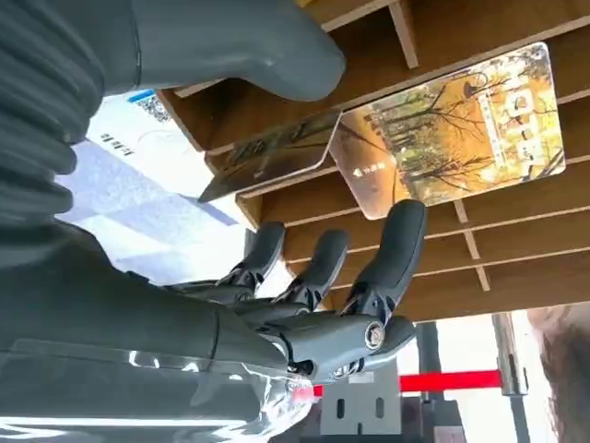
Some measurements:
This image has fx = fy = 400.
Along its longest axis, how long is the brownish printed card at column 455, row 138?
~8.8 centimetres
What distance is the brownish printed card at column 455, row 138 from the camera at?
~16.0 centimetres
